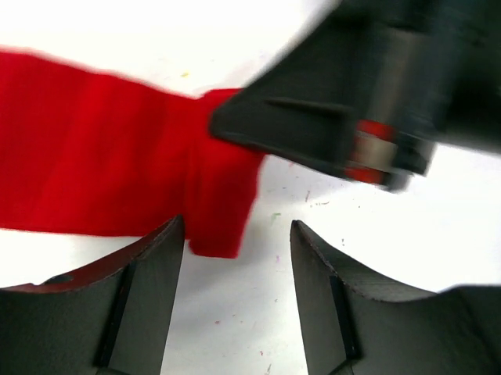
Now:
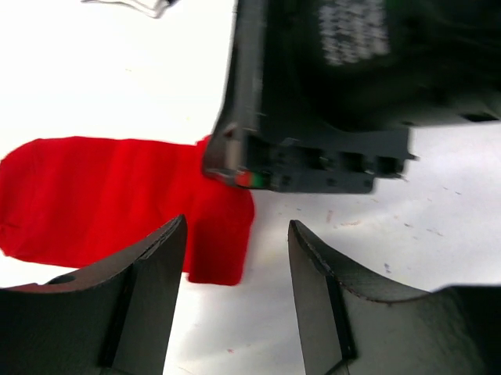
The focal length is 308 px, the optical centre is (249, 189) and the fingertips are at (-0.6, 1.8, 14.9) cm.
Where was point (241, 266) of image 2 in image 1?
[240, 239]
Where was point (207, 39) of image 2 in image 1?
out of view
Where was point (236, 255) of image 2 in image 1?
[236, 228]
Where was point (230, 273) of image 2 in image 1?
[230, 246]
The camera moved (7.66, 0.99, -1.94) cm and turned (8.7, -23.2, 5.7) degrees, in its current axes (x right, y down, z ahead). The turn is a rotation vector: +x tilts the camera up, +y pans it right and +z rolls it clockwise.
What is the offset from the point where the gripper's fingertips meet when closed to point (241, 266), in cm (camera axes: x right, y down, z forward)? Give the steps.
In image 1: (240, 239)
Lens distortion: small
Corrected for the turn = (240, 239) rotated by (-8.7, 23.2, -5.7) degrees = (381, 289)
Disparity in x = 381 - 241 = 140 px
Pixels from centre = 381 - 249 = 132 px
Depth = (focal length * move right - pixels from centre * move ahead) / disparity = (308 * 7.66 - 132 * (-1.94)) / 140 = (2359.28 - (-256.08)) / 140 = 2615.36 / 140 = 18.7 cm
Right of the camera = (x - centre x) * depth / focal length = (241 - 249) * 18.7 / 308 = -0.5 cm
Down from the camera = (y - centre y) * depth / focal length = (266 - 189) * 18.7 / 308 = 4.7 cm
Offset = (right, down, depth) - fingertips = (-0.5, 4.7, 18.7) - (-0.6, 1.8, 14.9) = (0.1, 2.9, 3.8) cm
Is that point where the fingertips would close? no
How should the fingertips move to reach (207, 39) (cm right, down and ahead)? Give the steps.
In image 1: out of view, so can't triangulate
Depth ~ 22.5 cm
Right of the camera = (x - centre x) * depth / focal length = (207 - 249) * 22.5 / 308 = -3.1 cm
Down from the camera = (y - centre y) * depth / focal length = (39 - 189) * 22.5 / 308 = -11.0 cm
Offset = (right, down, depth) - fingertips = (-3.1, -11.0, 22.5) - (-0.6, 1.8, 14.9) = (-2.5, -12.8, 7.6) cm
Is that point where the fingertips would close? no
